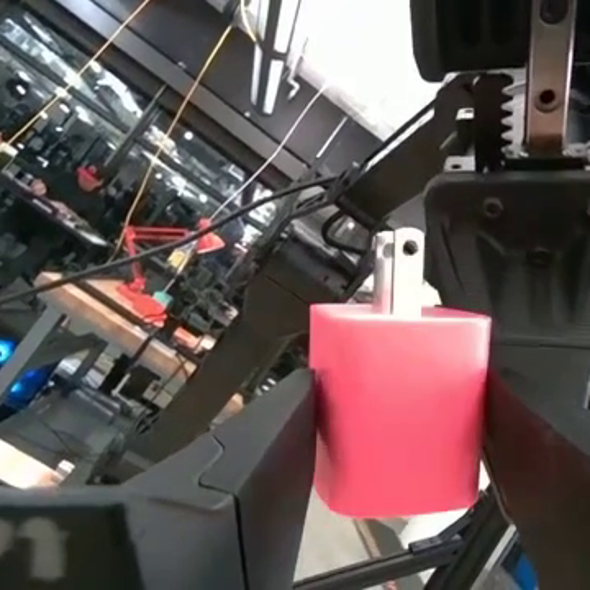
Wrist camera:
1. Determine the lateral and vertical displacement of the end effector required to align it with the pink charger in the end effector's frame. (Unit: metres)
0.003 metres left; 0.012 metres up.
